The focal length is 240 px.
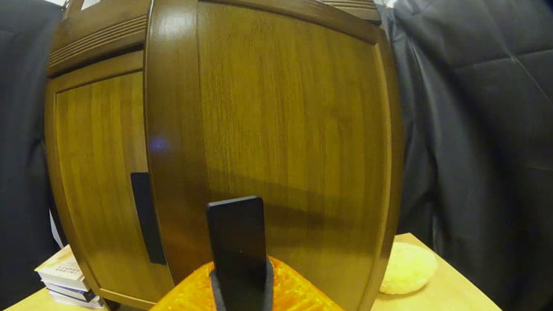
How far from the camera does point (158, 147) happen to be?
0.137 metres

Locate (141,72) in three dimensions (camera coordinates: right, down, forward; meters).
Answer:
(-0.180, -0.131, 0.268)

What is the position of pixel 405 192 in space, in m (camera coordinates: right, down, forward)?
(0.660, 0.208, 1.075)

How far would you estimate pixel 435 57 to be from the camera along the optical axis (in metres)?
0.817

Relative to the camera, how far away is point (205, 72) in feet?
0.496

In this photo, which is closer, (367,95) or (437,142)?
(367,95)

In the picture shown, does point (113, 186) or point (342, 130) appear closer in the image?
point (342, 130)

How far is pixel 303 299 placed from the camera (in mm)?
90

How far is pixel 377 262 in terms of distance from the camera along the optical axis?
303 mm

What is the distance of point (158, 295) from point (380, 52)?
1.787 ft

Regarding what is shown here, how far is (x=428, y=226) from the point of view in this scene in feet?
2.969

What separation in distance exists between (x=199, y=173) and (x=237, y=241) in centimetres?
6.1

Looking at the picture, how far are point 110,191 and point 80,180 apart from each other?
0.071 m

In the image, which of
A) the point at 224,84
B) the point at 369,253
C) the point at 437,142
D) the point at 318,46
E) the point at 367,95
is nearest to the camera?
the point at 224,84

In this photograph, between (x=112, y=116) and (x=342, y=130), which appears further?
(x=112, y=116)

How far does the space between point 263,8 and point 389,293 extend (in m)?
0.673

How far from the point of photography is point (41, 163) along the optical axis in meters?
0.662

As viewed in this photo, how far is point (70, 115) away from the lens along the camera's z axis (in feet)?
0.897

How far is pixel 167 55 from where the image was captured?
0.133 meters

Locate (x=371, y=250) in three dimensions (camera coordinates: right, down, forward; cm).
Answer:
(13.6, 14.7, 29.0)

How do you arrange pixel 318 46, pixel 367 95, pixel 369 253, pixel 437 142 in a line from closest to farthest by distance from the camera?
pixel 318 46 < pixel 367 95 < pixel 369 253 < pixel 437 142

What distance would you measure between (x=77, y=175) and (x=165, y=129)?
0.299 m

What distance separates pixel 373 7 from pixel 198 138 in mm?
310
